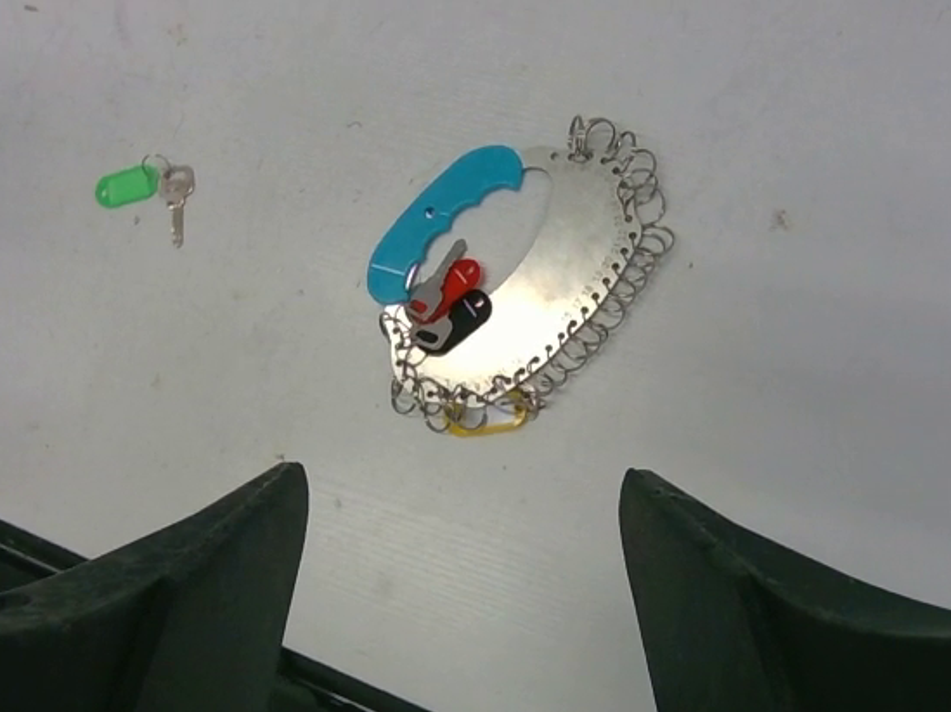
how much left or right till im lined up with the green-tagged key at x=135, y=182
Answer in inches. 8.8 to the left
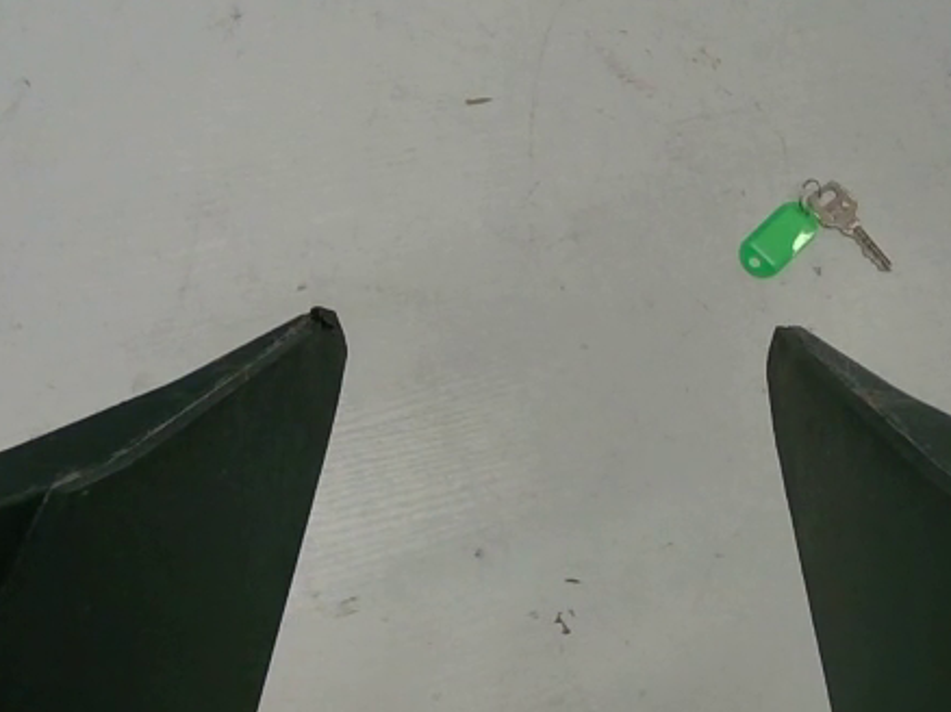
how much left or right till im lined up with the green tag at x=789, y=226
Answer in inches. 4.1 to the right
